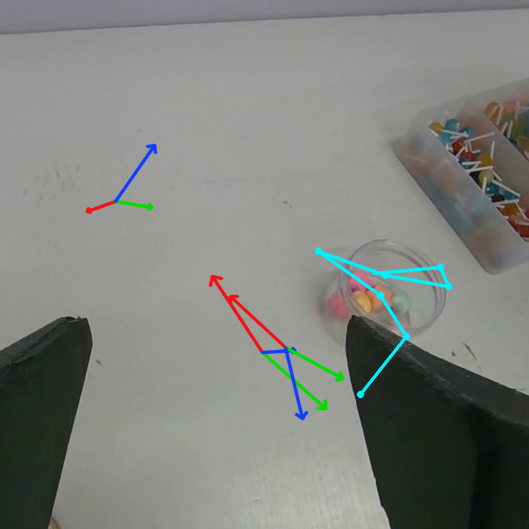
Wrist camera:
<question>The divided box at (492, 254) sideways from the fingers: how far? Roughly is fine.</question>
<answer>Right by 10 inches</answer>
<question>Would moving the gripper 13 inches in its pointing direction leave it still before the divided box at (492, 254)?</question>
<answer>No</answer>
